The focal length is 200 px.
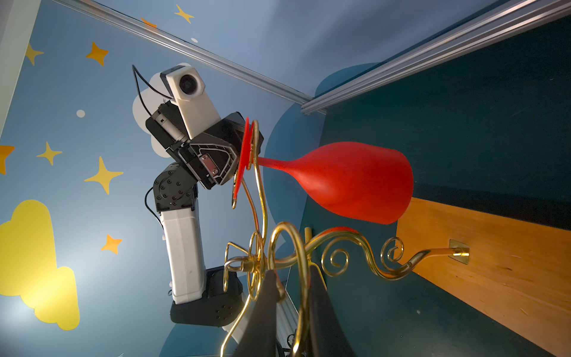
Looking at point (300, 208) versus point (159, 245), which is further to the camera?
point (300, 208)

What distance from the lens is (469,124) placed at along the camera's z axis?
0.334 m

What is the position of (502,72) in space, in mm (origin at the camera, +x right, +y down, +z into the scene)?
(332, -135, 306)

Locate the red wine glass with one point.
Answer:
(348,182)

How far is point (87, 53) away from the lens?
0.613 m

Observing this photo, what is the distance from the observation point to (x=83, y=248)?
0.645 meters

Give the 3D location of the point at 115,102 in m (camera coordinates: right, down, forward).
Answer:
(-0.553, -0.194, 0.646)

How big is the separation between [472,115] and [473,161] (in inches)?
2.91

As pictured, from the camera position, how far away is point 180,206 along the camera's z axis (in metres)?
0.355

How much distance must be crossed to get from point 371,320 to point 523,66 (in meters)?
0.483

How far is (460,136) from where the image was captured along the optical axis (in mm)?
342

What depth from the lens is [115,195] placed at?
0.665 meters

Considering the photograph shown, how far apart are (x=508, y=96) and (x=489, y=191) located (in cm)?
13.4

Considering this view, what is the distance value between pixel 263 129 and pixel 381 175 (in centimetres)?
68.3

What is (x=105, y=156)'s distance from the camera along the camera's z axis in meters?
0.648

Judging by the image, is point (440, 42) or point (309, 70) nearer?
point (440, 42)

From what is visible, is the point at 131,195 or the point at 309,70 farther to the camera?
the point at 131,195

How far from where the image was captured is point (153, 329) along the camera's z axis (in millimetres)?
732
